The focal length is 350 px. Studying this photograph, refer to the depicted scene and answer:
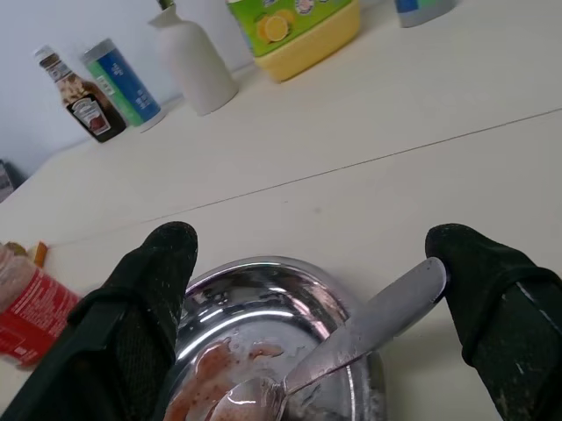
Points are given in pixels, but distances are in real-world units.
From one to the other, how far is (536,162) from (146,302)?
0.203 meters

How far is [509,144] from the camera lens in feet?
0.649

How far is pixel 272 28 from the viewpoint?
0.406m

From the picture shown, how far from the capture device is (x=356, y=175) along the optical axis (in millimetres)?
244

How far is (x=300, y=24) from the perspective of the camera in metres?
0.408

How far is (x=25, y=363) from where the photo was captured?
9.48 inches

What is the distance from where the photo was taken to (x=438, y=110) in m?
0.254

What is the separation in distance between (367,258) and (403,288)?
0.308 ft

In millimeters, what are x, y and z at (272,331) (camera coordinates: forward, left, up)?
(169, 1, -59)

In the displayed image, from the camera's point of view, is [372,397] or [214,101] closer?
[372,397]

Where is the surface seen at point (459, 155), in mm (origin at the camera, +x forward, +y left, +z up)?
(210, -113, 35)

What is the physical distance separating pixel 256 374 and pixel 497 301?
0.391 ft

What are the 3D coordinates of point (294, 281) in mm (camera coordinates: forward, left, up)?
(167, -9, -33)

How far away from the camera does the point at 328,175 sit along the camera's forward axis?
0.259 metres

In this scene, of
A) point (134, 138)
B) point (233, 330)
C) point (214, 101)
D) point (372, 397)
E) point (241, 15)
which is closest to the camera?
point (372, 397)

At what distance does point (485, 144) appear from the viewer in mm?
207

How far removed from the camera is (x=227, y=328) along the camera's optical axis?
0.611ft

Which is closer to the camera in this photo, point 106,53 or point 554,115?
point 554,115

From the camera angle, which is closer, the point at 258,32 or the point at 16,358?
the point at 16,358

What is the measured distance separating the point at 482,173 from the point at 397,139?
0.240 ft

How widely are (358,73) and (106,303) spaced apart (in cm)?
36.7

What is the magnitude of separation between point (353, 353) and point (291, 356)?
51 mm

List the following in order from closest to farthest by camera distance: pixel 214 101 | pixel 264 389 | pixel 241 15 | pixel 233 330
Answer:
pixel 264 389 → pixel 233 330 → pixel 241 15 → pixel 214 101
